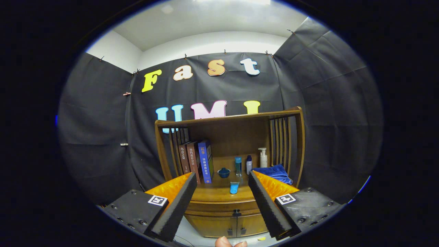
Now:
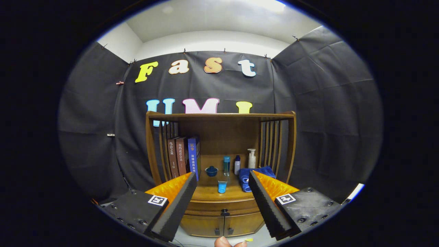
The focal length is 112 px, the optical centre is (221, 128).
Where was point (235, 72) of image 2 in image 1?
[238, 73]
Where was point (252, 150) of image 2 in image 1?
[263, 149]
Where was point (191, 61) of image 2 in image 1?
[194, 66]
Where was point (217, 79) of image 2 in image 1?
[222, 81]
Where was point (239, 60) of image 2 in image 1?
[241, 59]
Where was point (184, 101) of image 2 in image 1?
[192, 106]
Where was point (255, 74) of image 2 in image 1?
[259, 72]
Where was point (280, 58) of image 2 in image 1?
[281, 53]
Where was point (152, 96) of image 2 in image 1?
[161, 104]
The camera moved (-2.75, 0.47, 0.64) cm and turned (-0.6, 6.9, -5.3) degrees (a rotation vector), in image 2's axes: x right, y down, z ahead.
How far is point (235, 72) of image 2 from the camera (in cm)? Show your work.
In image 1: (238, 73)
Lens distortion: too large to triangulate
Estimated depth ≈ 109.3 cm
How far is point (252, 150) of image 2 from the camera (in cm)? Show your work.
In image 1: (263, 149)
Lens distortion: too large to triangulate
Estimated depth ≈ 60.8 cm
